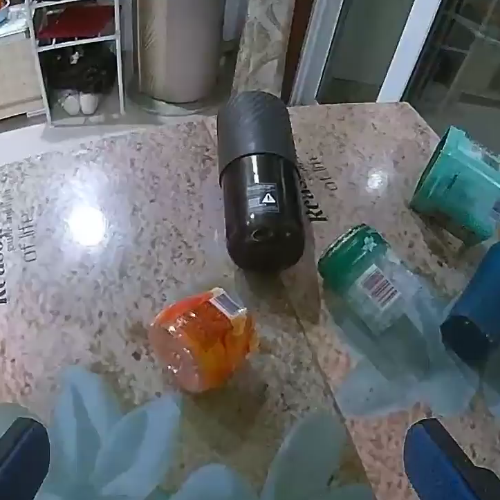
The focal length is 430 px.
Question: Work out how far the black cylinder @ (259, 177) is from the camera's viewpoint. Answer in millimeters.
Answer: 344 millimeters

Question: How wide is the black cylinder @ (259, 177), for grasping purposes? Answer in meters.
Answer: 0.067 meters

